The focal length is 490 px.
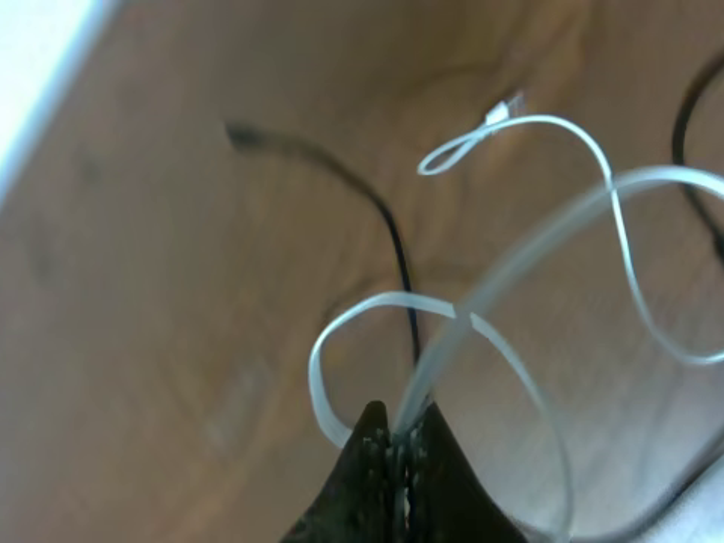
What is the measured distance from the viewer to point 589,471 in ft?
0.907

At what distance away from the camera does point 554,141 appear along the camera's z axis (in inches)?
11.32

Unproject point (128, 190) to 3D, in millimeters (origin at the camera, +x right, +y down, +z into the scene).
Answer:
(-188, -65, 405)

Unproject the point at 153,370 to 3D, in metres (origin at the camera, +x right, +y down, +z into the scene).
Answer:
(-0.163, 0.077, 0.392)

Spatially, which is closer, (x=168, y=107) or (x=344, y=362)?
(x=344, y=362)

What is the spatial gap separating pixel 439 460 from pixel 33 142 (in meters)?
0.500

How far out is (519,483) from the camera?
0.952 feet

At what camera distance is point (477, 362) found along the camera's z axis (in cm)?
30.1

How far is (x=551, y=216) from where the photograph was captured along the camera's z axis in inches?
11.31

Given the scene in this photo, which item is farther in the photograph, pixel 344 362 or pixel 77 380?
pixel 77 380

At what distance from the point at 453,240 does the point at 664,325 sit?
0.425 feet

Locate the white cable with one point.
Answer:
(634, 189)

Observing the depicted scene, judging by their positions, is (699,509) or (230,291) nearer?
(699,509)

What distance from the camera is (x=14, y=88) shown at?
409mm

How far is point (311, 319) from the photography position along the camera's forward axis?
0.343 meters

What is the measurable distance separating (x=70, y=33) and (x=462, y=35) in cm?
32.4

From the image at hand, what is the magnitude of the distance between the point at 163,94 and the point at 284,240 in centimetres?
16.2

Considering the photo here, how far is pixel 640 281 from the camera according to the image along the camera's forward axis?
26.9 centimetres
